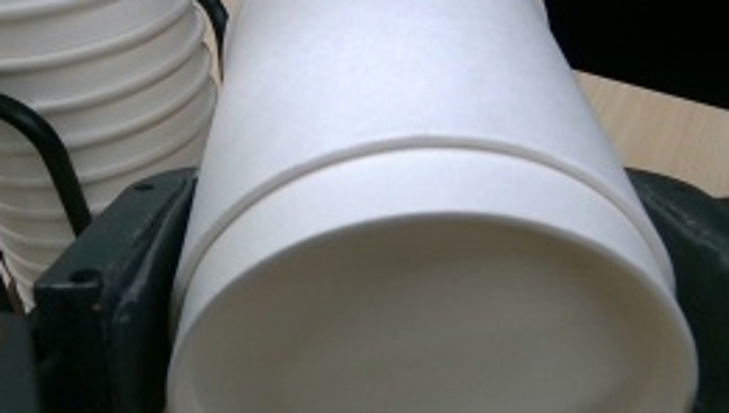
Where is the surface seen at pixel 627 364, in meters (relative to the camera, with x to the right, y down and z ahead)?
(0.032, 0.019, 0.075)

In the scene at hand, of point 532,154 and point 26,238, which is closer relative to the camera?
point 532,154

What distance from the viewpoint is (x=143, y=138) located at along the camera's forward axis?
18.2 centimetres

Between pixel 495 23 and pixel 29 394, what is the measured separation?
0.08 m

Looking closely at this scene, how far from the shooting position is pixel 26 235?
0.20 m

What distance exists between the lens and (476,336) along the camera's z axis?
0.07 meters

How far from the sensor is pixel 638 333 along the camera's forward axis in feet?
0.24

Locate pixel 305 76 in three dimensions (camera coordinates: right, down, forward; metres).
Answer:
(-0.008, -0.018, 0.080)

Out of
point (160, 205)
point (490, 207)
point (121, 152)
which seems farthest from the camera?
point (121, 152)

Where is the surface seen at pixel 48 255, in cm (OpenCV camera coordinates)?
(-10.4, 1.6, 19.8)

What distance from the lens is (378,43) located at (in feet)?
0.27

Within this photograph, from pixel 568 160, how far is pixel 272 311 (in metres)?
0.04

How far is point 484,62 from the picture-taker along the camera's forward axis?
8.0cm

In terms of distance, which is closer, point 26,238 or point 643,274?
point 643,274

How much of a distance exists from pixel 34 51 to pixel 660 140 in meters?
0.34

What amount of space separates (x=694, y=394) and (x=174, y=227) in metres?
0.07

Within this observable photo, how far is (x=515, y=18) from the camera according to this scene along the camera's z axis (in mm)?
96

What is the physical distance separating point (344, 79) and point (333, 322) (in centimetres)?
3.0

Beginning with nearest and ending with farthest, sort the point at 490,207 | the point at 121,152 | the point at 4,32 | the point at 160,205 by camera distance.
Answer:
1. the point at 490,207
2. the point at 160,205
3. the point at 4,32
4. the point at 121,152

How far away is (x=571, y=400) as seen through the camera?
7.8 centimetres

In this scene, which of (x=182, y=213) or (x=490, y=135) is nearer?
(x=490, y=135)

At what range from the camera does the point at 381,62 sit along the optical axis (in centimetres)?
7.8
